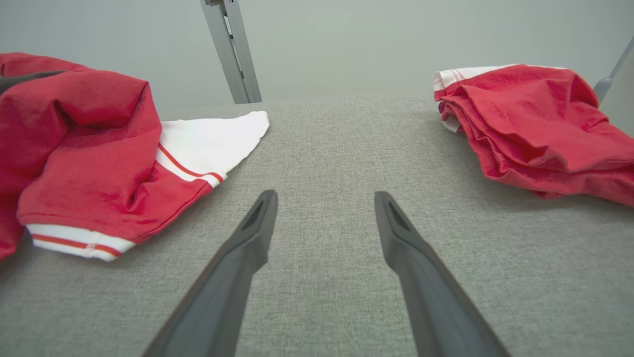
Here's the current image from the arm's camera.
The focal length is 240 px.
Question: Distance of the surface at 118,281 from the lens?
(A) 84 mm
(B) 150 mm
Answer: (B)

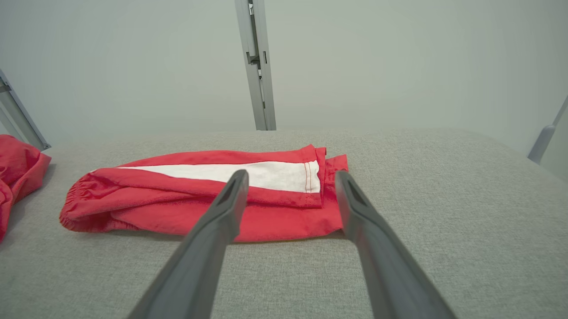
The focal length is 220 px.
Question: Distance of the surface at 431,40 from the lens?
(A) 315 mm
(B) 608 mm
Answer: (B)

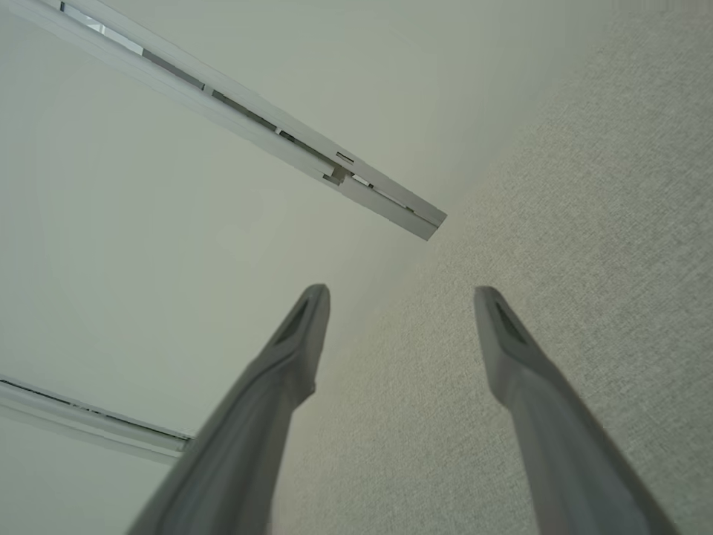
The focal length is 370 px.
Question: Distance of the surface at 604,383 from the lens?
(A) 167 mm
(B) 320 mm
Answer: (A)

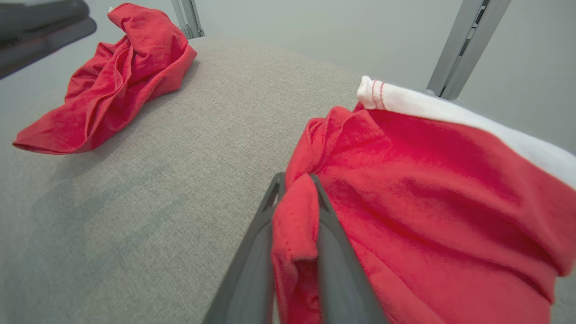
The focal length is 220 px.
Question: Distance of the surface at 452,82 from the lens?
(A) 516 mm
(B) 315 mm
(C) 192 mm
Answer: (A)

